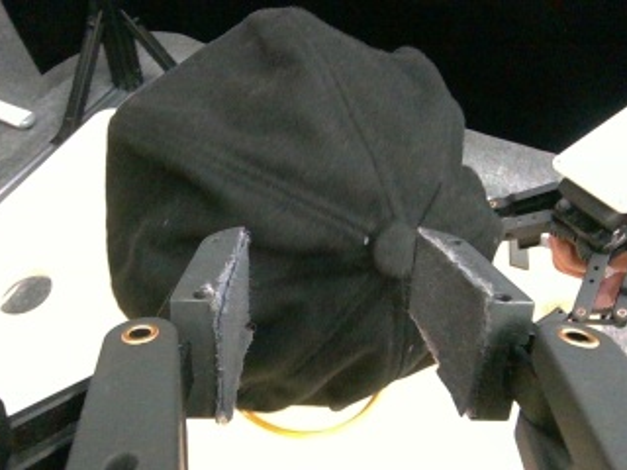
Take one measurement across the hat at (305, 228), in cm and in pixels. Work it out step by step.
Physical span ≈ 17.5 cm
Opposite edges: (191, 57), (403, 375)
Span in pixels = √((403 − 191)² + (375 − 57)²) = 382 px
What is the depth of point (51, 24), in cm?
132.6
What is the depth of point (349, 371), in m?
0.186
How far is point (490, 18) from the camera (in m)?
1.111
